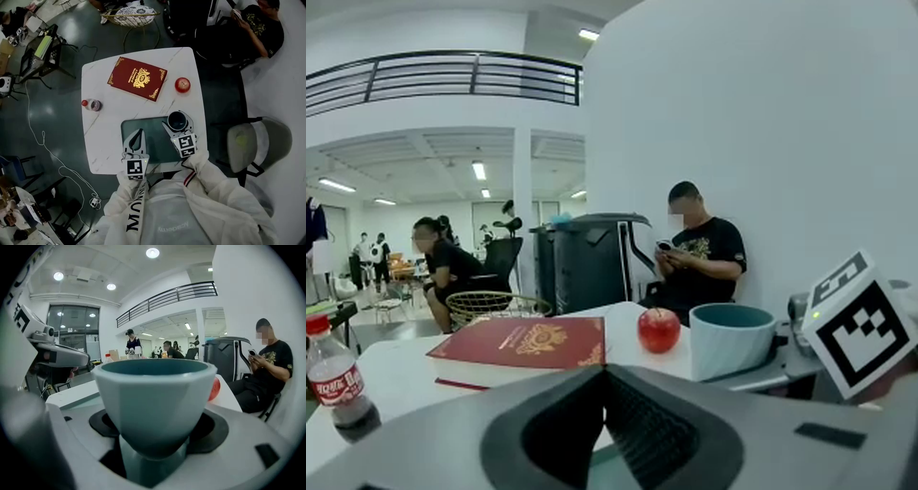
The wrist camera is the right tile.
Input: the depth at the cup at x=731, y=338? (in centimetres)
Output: 15.5 cm.
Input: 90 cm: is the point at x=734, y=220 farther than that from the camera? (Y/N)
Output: Y.
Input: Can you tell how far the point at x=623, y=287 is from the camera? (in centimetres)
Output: 140.2 cm.
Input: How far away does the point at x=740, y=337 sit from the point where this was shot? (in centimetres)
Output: 15.3 cm.
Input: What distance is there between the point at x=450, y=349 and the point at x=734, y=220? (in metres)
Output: 1.368 m.
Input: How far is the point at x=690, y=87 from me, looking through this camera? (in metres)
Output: 1.335 m.
